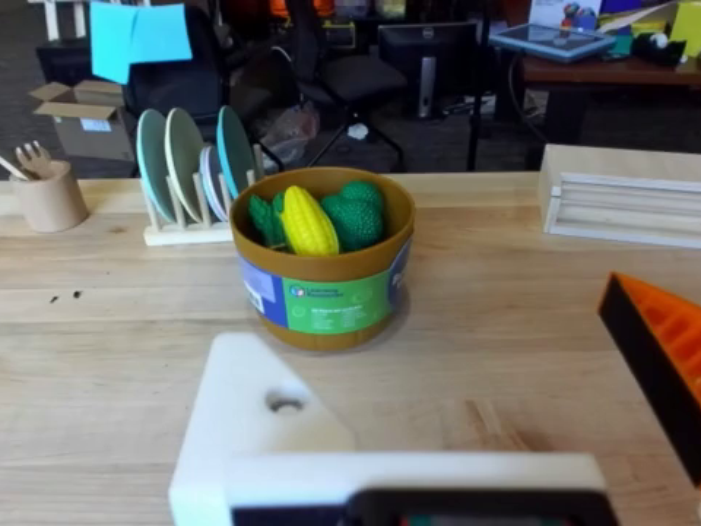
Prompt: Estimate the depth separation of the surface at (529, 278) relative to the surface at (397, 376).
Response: 3.7 inches

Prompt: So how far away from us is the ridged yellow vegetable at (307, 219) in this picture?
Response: 15.1 inches

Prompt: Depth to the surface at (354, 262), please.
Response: 13.8 inches

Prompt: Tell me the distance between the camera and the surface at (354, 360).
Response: 16.0 inches

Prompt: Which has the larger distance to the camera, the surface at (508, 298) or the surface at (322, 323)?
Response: The surface at (508, 298)

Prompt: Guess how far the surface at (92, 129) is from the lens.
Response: 111.2 inches

